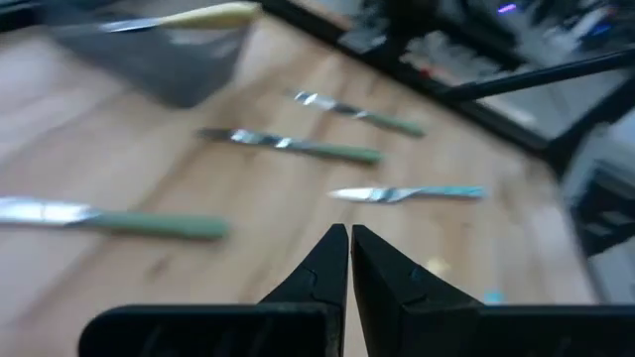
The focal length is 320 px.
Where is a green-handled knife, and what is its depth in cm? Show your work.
Pixel: (308, 98)
Endpoints: (287, 92), (423, 131)
Apparent size = sqrt((423 - 287)^2 + (131 - 92)^2) = 141 px
Actual size ≈ 21.3 cm
Depth = focal length * actual size / apparent size = 320 * 21.3 / 141 = 48.3 cm
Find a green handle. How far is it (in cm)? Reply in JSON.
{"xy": [194, 227], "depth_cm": 25.5}
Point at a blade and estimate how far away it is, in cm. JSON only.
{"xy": [23, 209], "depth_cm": 22.3}
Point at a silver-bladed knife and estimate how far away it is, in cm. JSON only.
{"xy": [389, 194], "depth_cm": 37.3}
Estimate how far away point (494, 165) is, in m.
0.518
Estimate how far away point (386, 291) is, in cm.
6.7
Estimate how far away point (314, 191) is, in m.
0.336
